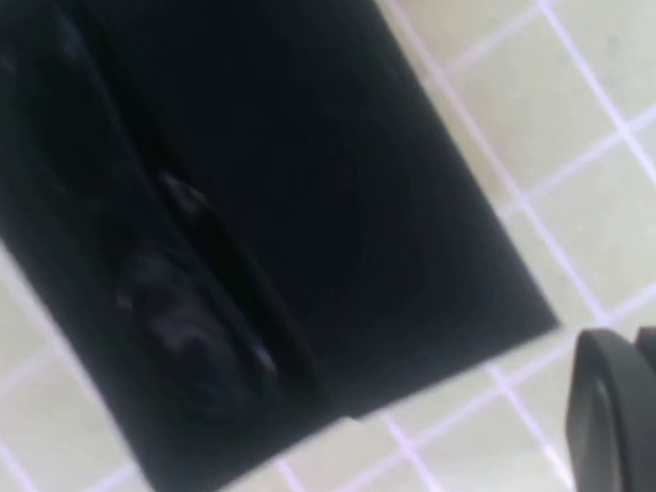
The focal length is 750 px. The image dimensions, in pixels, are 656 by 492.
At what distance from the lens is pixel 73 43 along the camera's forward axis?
0.716ft

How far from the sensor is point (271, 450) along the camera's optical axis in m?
0.23

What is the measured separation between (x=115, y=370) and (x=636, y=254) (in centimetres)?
17.8

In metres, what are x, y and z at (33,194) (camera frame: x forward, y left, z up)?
(0.223, 0.086, 0.015)

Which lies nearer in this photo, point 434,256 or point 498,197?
point 434,256

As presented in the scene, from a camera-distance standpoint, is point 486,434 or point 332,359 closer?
point 332,359

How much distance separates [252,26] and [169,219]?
6.0 cm

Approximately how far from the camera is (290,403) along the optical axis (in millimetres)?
221

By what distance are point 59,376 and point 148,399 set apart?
0.06m

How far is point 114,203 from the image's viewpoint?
0.22 meters

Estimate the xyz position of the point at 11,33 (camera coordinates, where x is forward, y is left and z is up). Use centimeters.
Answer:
(21.9, 9.0, 6.1)

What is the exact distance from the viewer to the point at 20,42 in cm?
21.9

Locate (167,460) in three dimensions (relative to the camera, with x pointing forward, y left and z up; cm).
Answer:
(22.5, 4.8, -6.4)

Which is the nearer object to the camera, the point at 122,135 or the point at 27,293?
the point at 122,135

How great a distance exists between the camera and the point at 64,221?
22.2 cm

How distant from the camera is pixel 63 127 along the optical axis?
8.68 inches

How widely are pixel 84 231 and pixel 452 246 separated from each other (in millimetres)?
107

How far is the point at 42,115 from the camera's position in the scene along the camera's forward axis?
0.22 metres

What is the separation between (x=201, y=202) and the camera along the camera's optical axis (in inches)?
8.51

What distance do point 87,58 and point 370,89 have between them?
0.08 m

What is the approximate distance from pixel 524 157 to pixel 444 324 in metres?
0.09
